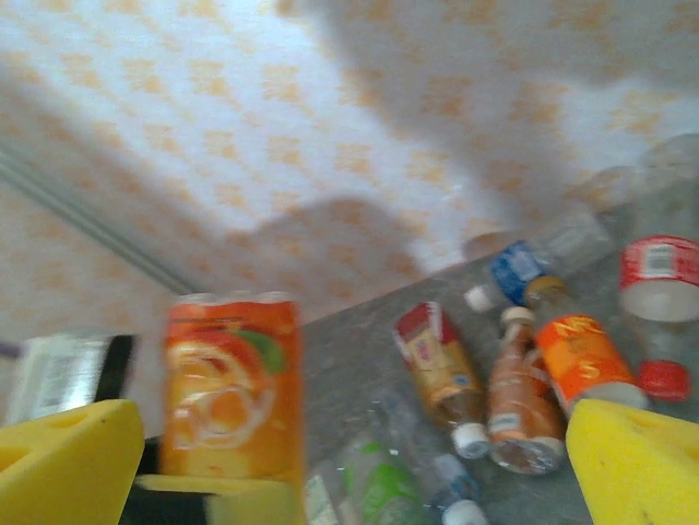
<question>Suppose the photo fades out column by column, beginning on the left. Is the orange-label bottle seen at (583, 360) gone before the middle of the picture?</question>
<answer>No.</answer>
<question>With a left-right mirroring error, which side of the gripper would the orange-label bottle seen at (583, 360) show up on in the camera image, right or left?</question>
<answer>Left.</answer>
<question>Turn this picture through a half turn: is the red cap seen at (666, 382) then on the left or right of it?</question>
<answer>Left.</answer>
